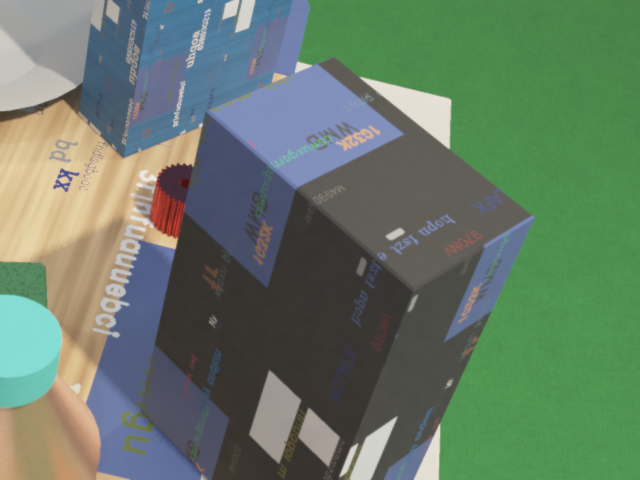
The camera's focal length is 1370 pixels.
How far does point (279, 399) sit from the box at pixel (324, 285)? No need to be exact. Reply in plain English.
63 millimeters
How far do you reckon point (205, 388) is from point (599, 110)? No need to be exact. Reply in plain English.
It's about 1458 millimeters.
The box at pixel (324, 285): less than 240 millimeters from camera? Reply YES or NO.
NO
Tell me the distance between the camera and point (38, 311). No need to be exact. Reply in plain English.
Close to 385 millimeters.
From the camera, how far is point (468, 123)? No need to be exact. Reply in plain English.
About 1810 millimeters from the camera.
